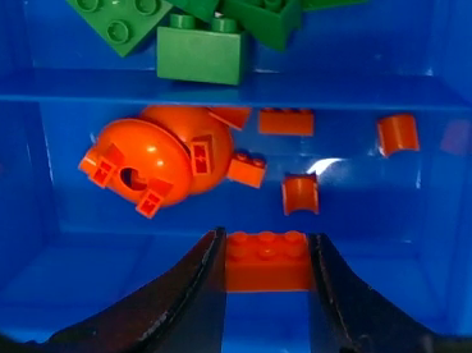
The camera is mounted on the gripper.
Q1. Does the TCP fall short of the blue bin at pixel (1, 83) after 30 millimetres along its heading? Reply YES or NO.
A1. YES.

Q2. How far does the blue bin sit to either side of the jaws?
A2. 104 millimetres left.

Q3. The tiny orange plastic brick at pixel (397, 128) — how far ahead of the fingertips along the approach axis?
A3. 78 millimetres.

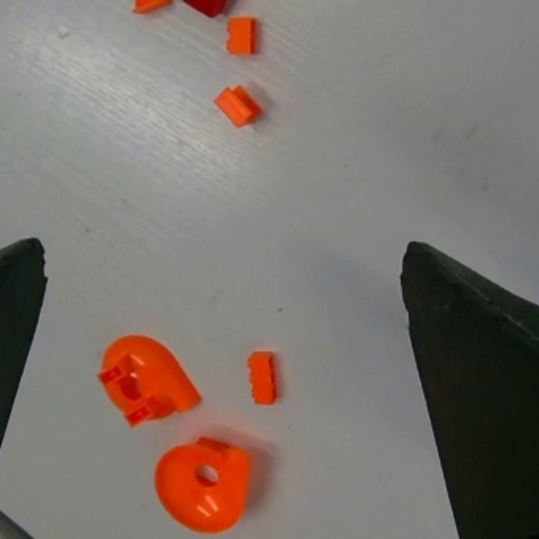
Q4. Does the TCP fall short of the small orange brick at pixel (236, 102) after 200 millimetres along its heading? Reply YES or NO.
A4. NO.

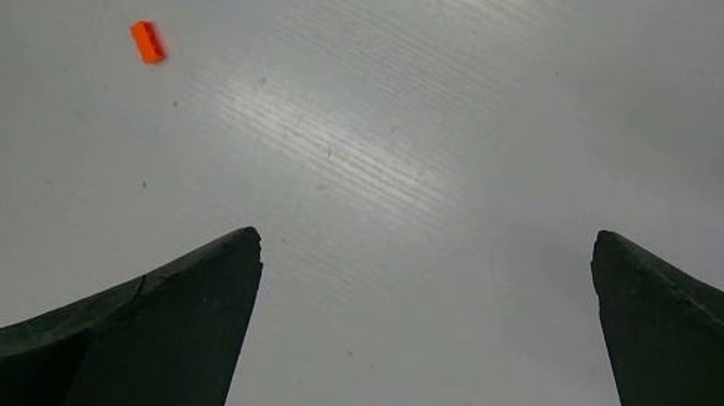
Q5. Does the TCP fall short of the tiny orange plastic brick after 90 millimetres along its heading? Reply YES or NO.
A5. YES.

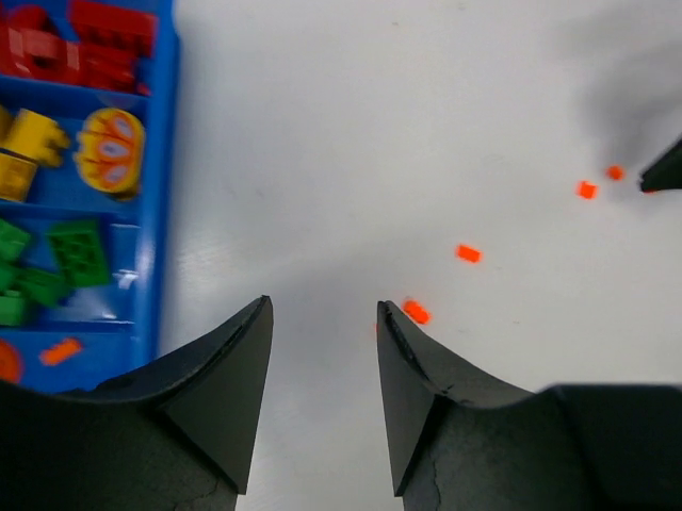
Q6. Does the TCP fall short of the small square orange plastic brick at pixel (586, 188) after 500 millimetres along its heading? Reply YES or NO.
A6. NO.

